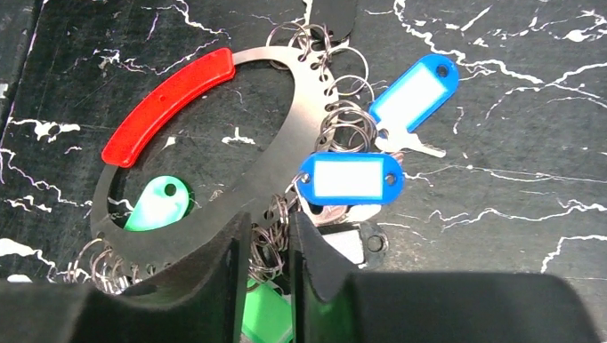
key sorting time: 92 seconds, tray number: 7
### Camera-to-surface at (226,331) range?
Approx. 8.7 cm.

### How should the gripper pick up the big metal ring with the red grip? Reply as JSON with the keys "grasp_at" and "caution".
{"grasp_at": "the red grip", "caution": "lift slowly so the attached rings and tags don't snag"}

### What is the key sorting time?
92 seconds

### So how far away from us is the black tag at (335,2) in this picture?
Approx. 19.8 cm.

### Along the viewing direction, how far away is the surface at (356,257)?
Approx. 16.7 cm.

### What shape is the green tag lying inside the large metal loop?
A teardrop with a hole

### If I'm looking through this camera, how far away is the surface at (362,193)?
Approx. 16.2 cm.

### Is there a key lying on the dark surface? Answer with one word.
Yes

